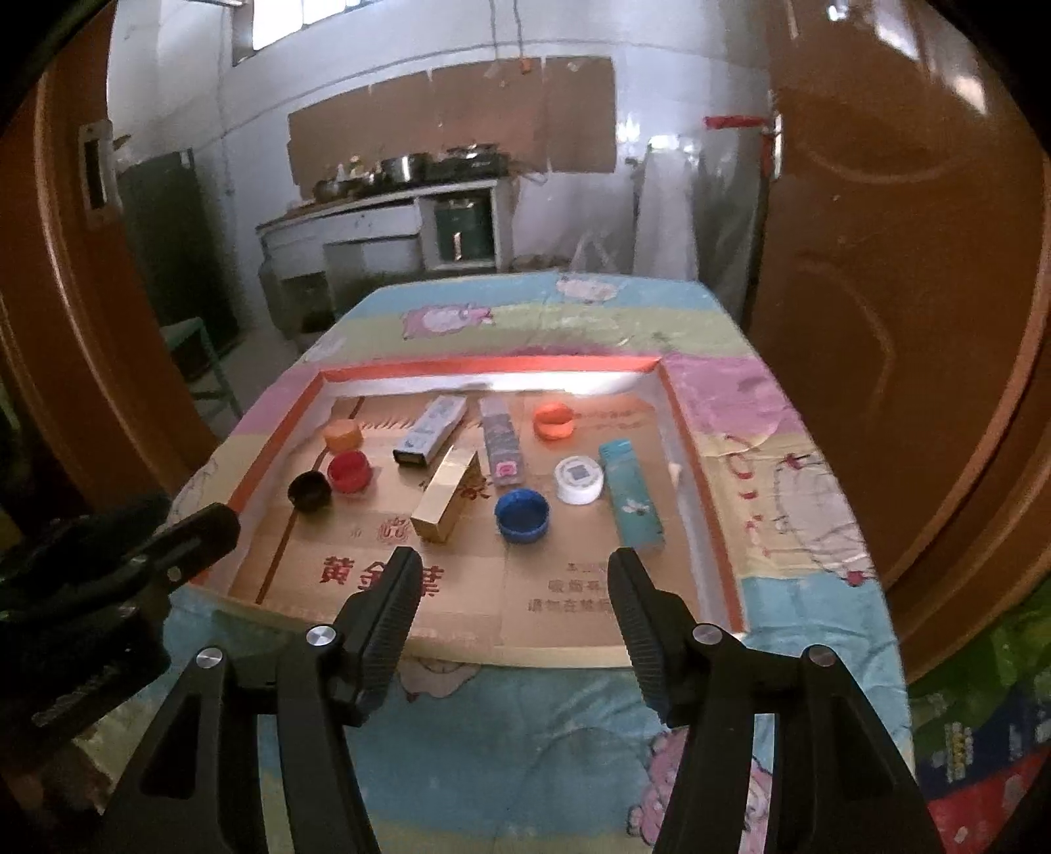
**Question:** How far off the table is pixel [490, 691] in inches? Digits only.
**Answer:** 0.0

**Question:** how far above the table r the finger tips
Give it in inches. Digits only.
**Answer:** 3.0

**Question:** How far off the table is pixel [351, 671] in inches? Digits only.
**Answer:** 4.5

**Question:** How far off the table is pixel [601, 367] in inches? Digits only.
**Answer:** 1.0

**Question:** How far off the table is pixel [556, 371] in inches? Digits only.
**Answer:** 0.9

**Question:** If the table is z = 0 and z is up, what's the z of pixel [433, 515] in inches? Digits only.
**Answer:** 0.8

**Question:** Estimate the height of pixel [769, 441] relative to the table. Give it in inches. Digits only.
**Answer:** 0.0

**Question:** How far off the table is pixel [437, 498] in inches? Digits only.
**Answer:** 0.9

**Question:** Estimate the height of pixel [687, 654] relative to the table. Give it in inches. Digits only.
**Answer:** 4.3

